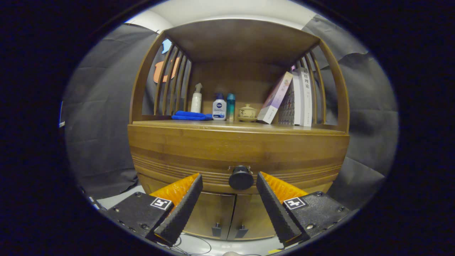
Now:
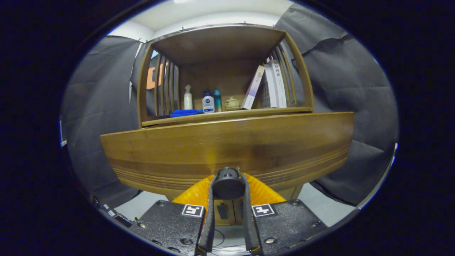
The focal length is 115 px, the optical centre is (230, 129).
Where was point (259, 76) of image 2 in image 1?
[285, 84]
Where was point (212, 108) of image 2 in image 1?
[223, 115]
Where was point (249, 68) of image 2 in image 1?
[270, 73]
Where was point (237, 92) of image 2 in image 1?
[254, 100]
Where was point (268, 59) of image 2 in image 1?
[293, 66]
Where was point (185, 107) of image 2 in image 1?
[192, 108]
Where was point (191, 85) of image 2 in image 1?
[202, 84]
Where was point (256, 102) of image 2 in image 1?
[276, 115]
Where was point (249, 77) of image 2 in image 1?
[271, 84]
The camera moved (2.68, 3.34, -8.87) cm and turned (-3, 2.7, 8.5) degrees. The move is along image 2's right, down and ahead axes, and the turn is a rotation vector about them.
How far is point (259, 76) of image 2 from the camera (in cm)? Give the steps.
Same point in image 1: (285, 84)
Lens distortion: too large to triangulate
Depth ~ 42.8 cm
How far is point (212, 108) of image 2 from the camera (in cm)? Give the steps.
Same point in image 1: (223, 115)
Lens distortion: small
Corrected for the turn = (223, 115) rotated by (3, -2.7, -8.5) degrees = (215, 110)
Disparity in x = 215 - 212 = 3 px, too small to triangulate
Depth ~ 58.1 cm
